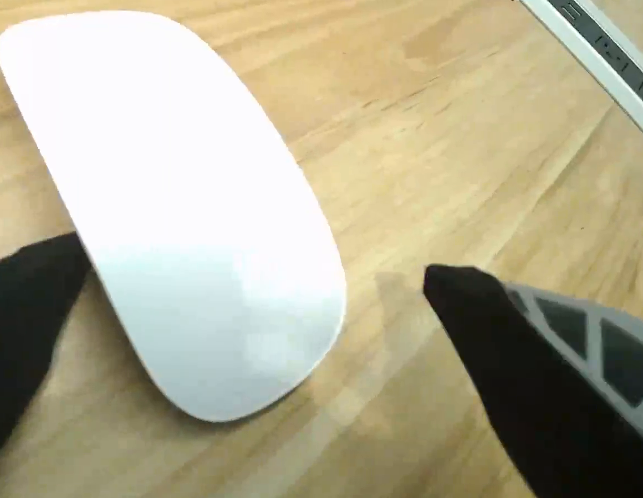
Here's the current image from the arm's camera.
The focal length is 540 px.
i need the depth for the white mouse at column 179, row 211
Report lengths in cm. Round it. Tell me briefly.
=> Depth: 11 cm.
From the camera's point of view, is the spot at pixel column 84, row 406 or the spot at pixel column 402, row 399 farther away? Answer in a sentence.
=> The spot at pixel column 402, row 399 is further.
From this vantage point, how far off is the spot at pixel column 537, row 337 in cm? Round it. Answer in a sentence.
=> It's roughly 8 cm from the lens.
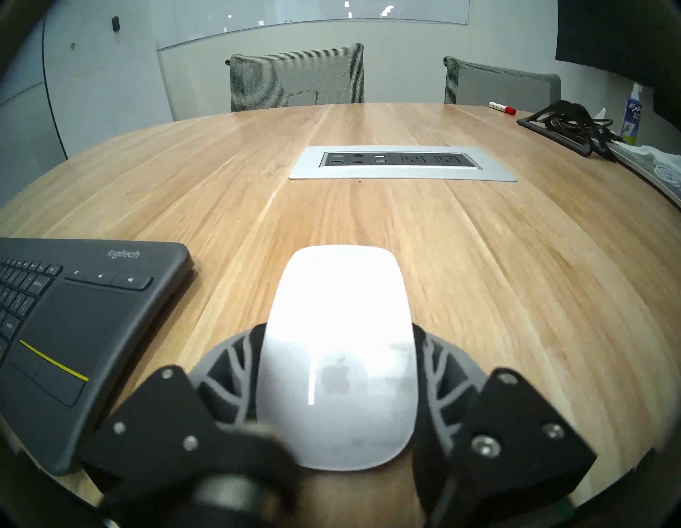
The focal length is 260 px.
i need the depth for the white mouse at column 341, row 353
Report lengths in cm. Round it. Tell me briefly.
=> Depth: 10 cm.
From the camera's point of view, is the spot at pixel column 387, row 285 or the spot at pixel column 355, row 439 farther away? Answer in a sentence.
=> The spot at pixel column 387, row 285 is further.
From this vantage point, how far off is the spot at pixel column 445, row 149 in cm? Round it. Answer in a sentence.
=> It's roughly 34 cm from the lens.
